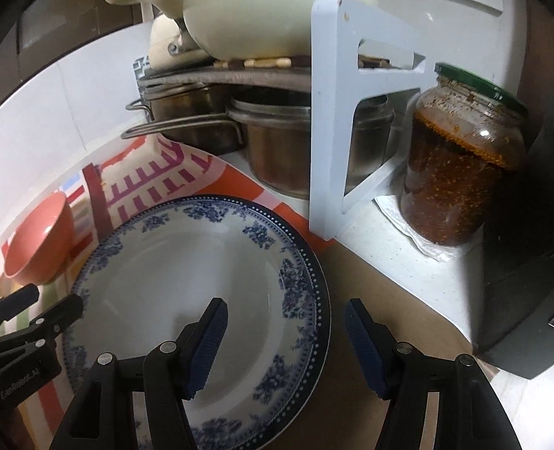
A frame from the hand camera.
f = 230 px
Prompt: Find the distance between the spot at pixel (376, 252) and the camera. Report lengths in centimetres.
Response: 16.7 centimetres

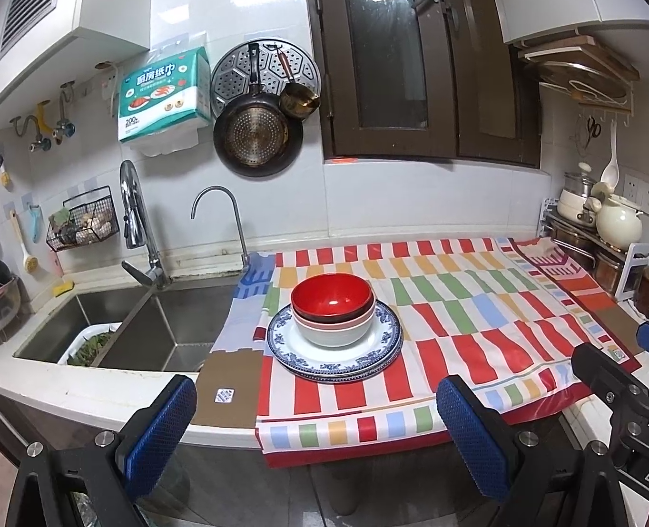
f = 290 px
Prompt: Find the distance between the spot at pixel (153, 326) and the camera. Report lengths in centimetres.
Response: 68.3 centimetres

